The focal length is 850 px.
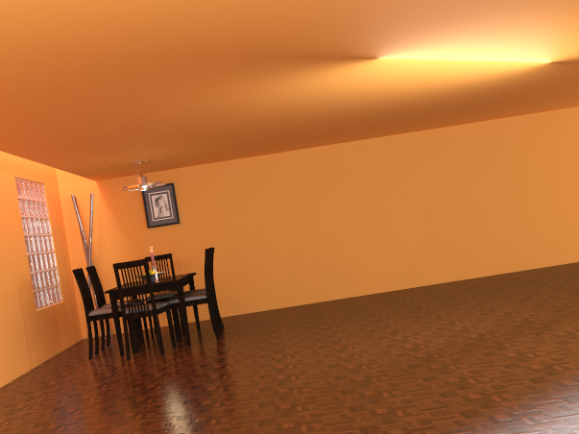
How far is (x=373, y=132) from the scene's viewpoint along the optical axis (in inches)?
352

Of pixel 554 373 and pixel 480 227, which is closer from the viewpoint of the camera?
pixel 554 373

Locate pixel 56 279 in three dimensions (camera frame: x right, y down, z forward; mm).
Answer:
(-2405, 648, 8706)

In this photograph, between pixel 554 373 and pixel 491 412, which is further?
pixel 554 373

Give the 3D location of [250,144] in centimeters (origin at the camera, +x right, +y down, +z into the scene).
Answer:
(-38, -69, 816)

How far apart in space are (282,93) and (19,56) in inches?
88.8

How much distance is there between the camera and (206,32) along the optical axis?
354cm

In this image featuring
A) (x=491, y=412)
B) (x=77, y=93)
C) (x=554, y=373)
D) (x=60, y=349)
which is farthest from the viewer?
(x=60, y=349)

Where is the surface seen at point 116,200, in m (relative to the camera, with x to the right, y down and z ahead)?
(-1.92, -0.19, 9.43)

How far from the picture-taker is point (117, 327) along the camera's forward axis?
23.7 ft

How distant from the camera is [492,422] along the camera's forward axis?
3.27 m

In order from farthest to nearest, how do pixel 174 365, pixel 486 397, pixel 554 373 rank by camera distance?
pixel 174 365 → pixel 554 373 → pixel 486 397

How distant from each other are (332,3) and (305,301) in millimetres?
6321

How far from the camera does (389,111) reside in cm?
731

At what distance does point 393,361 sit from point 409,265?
182 inches

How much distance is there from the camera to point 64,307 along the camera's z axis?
881cm

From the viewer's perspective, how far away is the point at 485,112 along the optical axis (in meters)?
8.68

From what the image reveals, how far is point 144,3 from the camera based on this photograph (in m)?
3.00

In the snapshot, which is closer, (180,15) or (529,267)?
(180,15)

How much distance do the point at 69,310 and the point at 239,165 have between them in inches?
95.6

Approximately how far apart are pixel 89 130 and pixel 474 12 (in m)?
2.78

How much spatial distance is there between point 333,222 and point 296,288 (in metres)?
0.85

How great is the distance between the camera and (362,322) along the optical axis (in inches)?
279
